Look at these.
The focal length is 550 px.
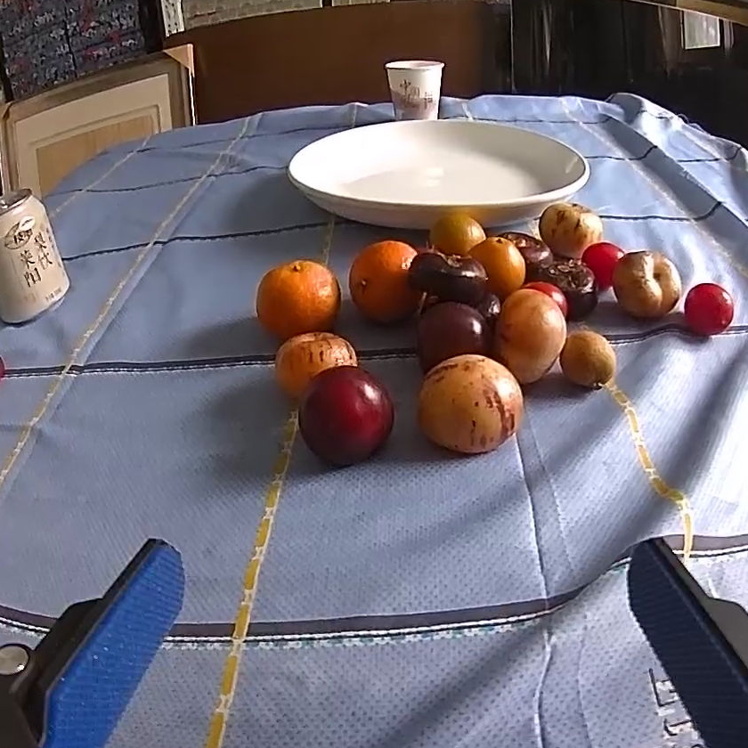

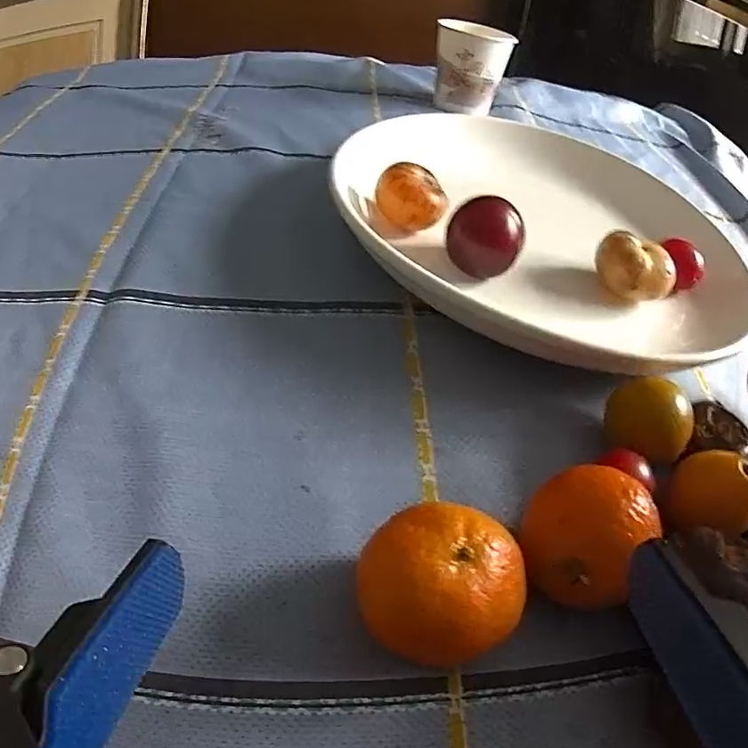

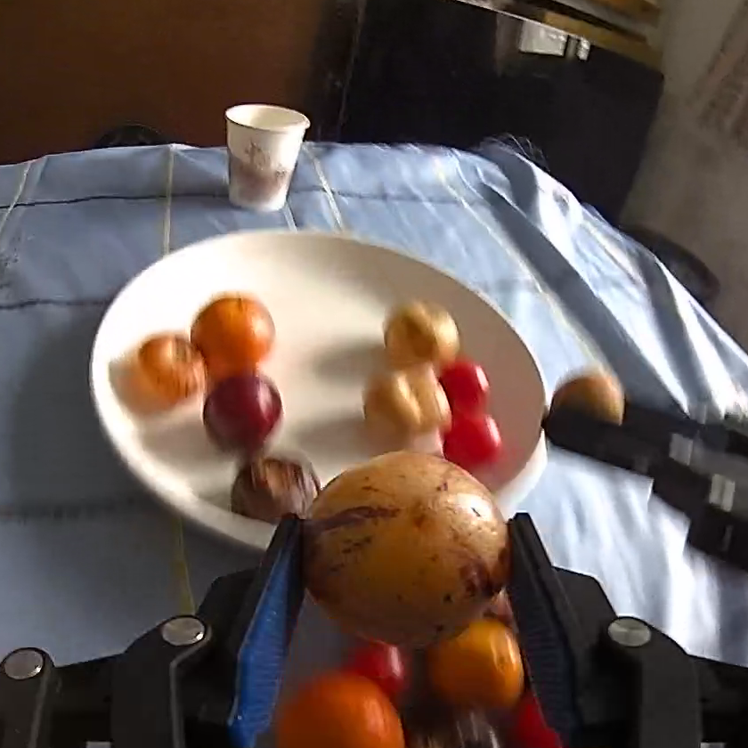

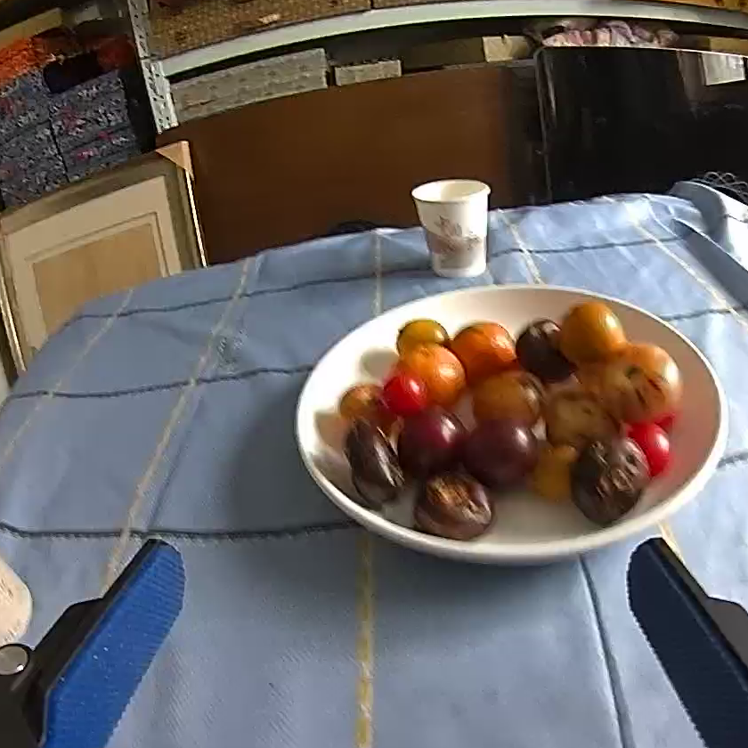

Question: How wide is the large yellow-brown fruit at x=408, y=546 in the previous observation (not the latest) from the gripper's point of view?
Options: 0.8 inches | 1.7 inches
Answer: 1.7 inches

